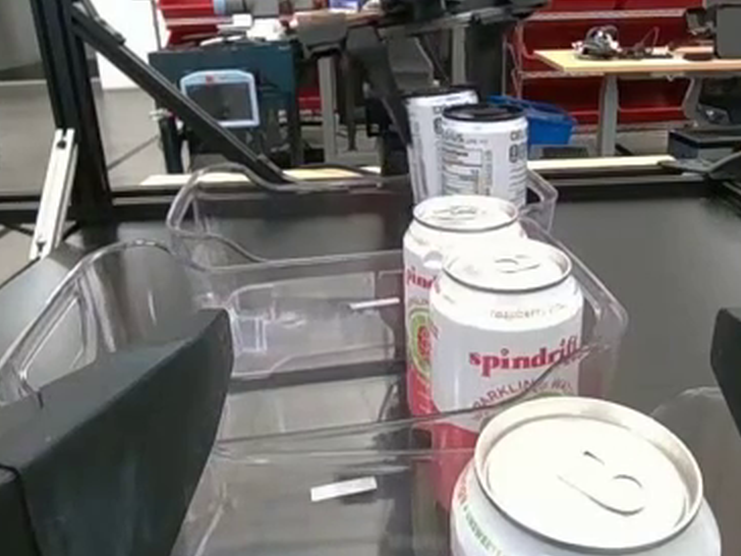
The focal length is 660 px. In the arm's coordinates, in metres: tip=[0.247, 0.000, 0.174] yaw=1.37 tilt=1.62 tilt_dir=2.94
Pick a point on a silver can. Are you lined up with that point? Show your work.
Silver can: pixel (579, 506)
Spot straight below the gripper: below the picture
Gap right in the picture ≈ 0.027 m
Gap up in the picture ≈ 0.030 m
Picture right, in the arm's axes = (cos(yaw), sin(yaw)) = (cos(1.37), sin(1.37)) = (0.199, 0.980)
Picture up, in the arm's axes = (-sin(yaw), cos(yaw)) = (-0.980, 0.199)
Move = gap right · picture right + gap up · picture up = 0.027 · (0.199, 0.980) + 0.030 · (-0.980, 0.199) = (-0.024, 0.032) m
New position = tip + move = (0.247, 0.000) + (-0.024, 0.032) = (0.223, 0.032) m
Distance to move = √((-0.024)² + 0.032²) = 0.040 m
Lined up (within 0.02 m)? 0.040 ≥ 0.02, so no
